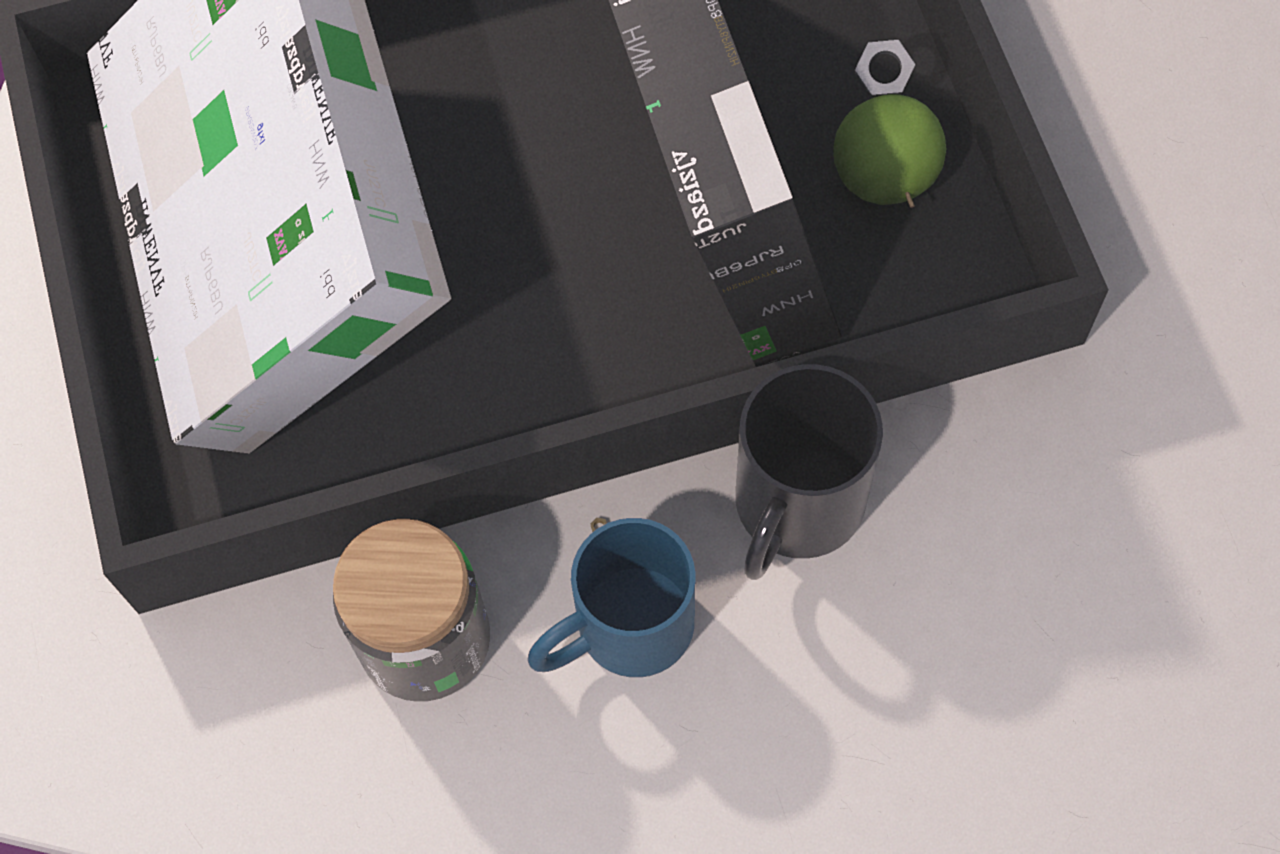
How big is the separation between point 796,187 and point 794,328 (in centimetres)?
13.1

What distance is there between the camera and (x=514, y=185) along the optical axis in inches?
49.11

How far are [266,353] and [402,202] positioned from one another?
0.115 metres

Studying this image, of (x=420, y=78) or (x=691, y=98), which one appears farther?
(x=420, y=78)

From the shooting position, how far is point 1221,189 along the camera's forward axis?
123.8cm

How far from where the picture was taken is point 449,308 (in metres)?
1.214

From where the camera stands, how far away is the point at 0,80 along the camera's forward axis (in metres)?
2.085

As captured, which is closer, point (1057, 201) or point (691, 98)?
point (691, 98)

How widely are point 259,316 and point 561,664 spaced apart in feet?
0.862

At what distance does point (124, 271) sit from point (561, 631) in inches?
15.58

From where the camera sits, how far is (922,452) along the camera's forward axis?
3.846ft

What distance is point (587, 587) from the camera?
3.676ft

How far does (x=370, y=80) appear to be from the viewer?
1.119m

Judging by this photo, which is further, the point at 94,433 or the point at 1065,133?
the point at 1065,133

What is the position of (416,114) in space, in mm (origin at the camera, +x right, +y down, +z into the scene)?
(-148, -206, 1270)

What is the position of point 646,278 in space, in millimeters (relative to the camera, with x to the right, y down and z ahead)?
(4, -94, 1219)

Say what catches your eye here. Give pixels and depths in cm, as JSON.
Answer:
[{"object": "box", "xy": [262, 205], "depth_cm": 110.6}]

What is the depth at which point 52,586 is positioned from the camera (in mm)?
1151
